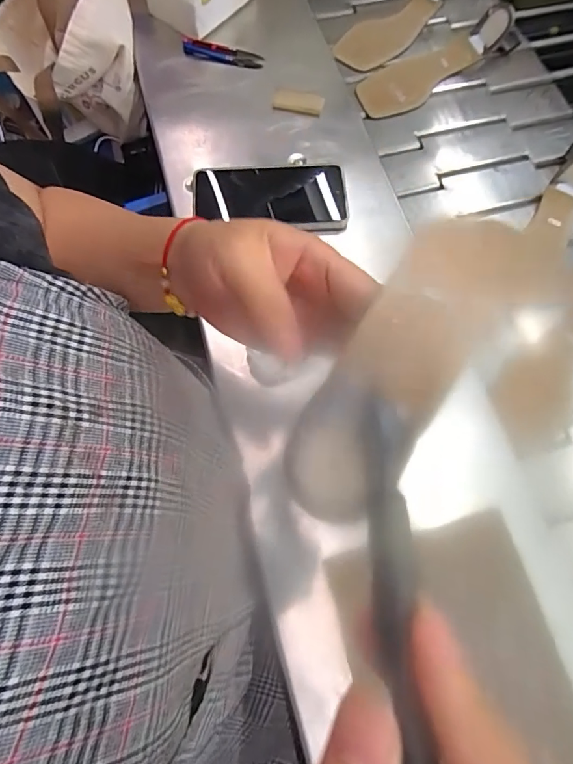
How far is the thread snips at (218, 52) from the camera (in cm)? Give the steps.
Edges: (182, 47), (264, 61)
Physical size ≈ 10.7 cm
Size in pixels = √((264 − 182)² + (61 − 47)²) = 83 px
Focal length ≈ 470 px
Distance from the camera = focal length × physical size ÷ size in pixels = 470 × 10.7 ÷ 83 = 60.6 cm
